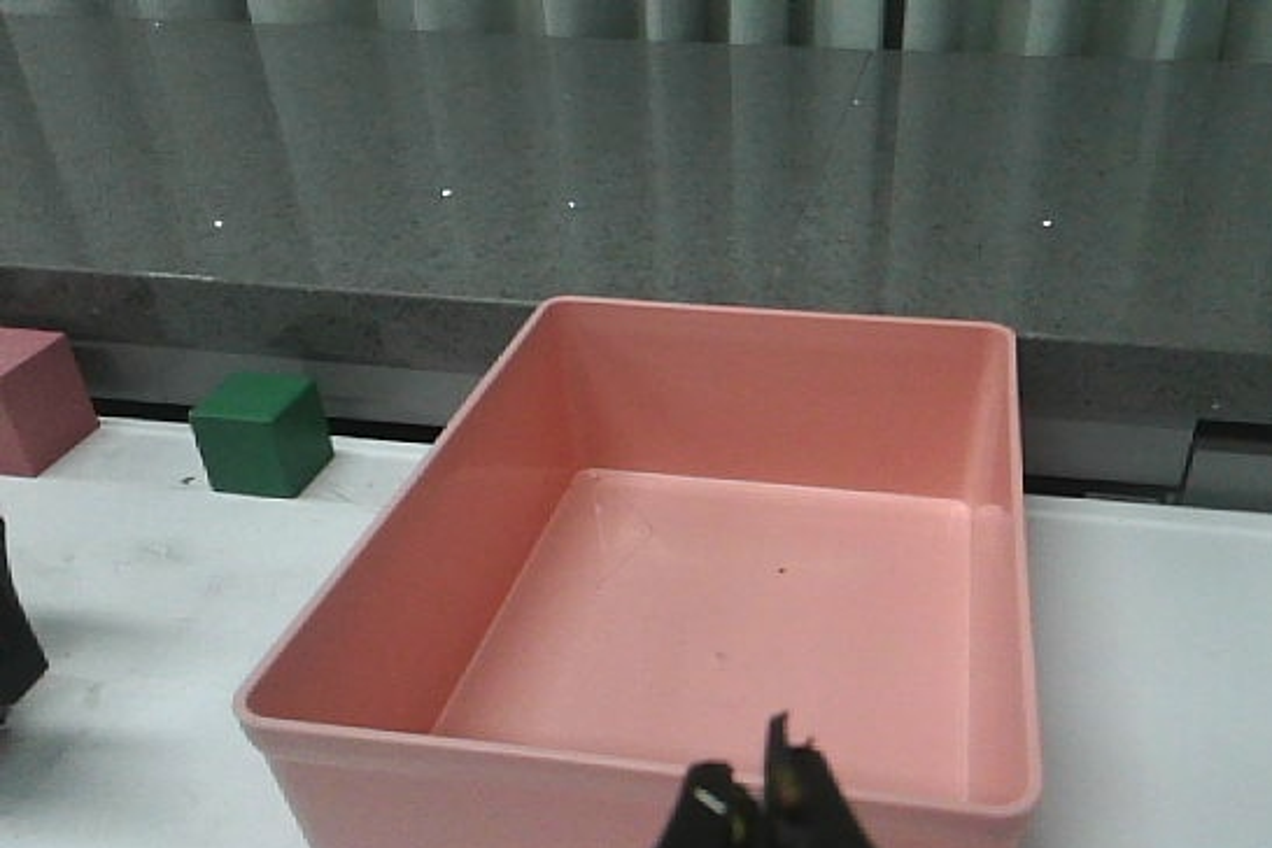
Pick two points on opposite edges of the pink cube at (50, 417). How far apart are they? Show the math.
Actual size ≈ 7.4 cm
Opposite edges: (50, 331), (50, 464)
Apparent size = 464 - 331 = 133 px
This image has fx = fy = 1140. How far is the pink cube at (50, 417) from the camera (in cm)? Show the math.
Depth = focal length · actual size / apparent size = 1140 · 7.4 / 133 = 63.4 cm
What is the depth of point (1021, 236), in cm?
69.0
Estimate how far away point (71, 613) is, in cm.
54.6
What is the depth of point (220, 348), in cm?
65.9
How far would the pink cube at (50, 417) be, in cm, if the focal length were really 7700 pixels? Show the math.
Depth = focal length · actual size / apparent size = 7700 · 7.4 / 133 = 428.4 cm
